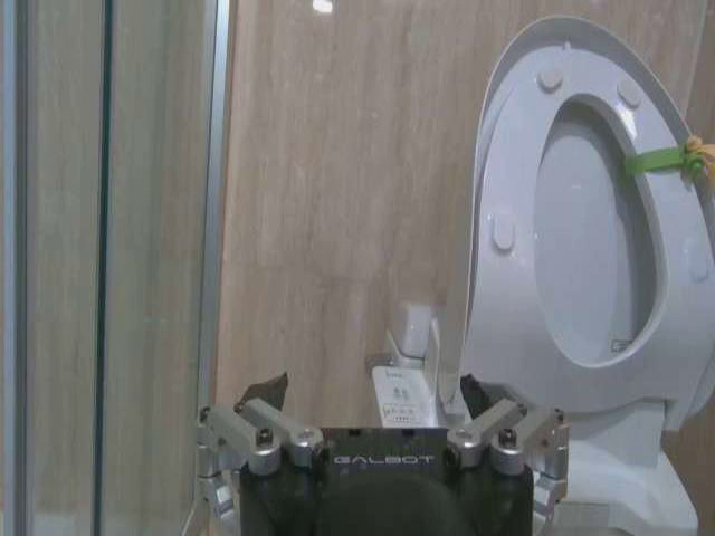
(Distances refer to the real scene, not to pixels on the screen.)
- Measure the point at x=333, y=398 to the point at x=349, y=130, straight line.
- 442 mm
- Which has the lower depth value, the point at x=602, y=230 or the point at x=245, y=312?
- the point at x=602, y=230
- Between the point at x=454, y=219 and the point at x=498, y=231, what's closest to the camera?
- the point at x=498, y=231
